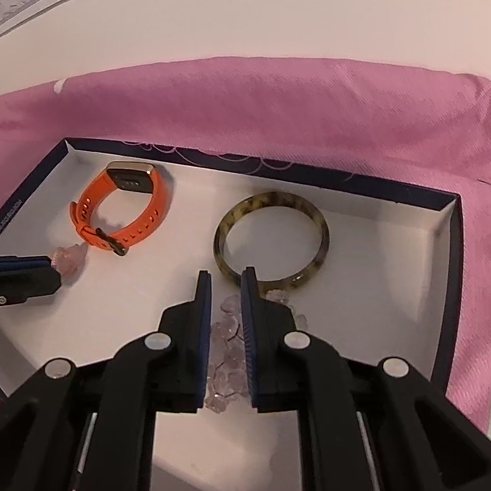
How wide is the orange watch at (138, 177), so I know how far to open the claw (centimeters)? Roughly 6.5cm.
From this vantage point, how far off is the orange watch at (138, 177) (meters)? Roughly 0.211m.
